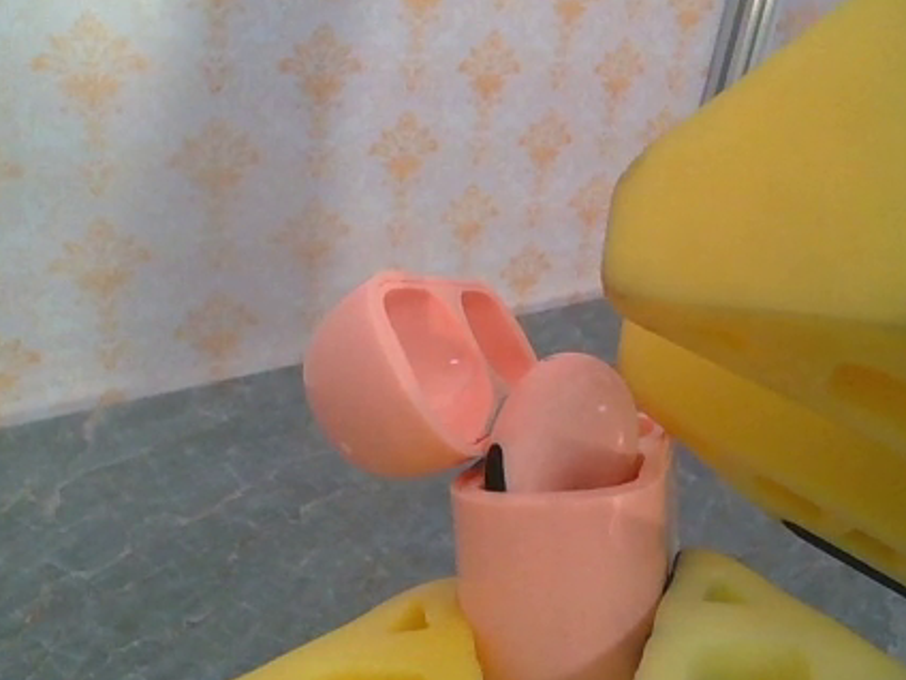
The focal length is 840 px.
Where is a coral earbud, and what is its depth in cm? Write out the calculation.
Pixel: (565, 430)
Edges: (493, 427), (638, 416)
Apparent size = √((638 - 493)² + (427 - 416)²) = 145 px
Actual size ≈ 1.5 cm
Depth = focal length · actual size / apparent size = 840 · 1.5 / 145 = 8.7 cm
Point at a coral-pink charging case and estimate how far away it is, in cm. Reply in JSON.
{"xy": [383, 398], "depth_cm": 7.6}
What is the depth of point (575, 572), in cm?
7.3
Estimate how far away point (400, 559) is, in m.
0.479
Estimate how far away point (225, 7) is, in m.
0.514
